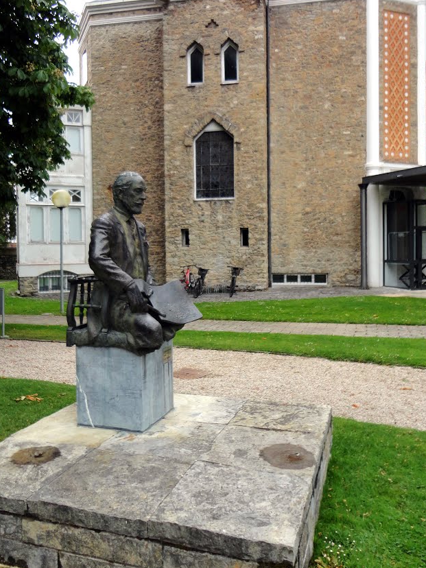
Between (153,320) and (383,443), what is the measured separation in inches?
99.2

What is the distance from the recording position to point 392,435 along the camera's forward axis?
17.2ft

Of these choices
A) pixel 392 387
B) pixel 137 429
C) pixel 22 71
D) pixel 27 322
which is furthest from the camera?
pixel 27 322

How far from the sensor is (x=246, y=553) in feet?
8.98

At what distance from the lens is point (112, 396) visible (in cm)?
435

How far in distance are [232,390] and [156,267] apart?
53.8 ft

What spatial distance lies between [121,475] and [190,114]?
19.2m

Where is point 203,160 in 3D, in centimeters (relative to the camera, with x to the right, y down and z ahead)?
(-39, -500, 2123)

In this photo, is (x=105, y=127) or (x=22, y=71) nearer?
(x=22, y=71)

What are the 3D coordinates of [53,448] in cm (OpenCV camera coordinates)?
(-119, 123, 398)

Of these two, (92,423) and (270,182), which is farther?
(270,182)

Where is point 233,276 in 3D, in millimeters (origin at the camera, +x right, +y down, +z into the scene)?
(759, -302, 19607)

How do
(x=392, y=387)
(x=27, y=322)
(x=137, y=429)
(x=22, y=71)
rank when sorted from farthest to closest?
(x=27, y=322) > (x=22, y=71) > (x=392, y=387) > (x=137, y=429)

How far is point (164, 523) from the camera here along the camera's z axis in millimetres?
2881

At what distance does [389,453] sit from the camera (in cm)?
478

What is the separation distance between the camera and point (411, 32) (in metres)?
20.8

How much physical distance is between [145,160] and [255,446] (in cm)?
1983

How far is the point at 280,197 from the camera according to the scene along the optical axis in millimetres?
21069

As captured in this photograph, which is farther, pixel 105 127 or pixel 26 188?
pixel 105 127

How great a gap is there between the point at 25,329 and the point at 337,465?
9648 mm

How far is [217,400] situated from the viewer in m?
5.24

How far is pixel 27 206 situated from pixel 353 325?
584 inches

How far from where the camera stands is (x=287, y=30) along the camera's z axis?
67.7 ft
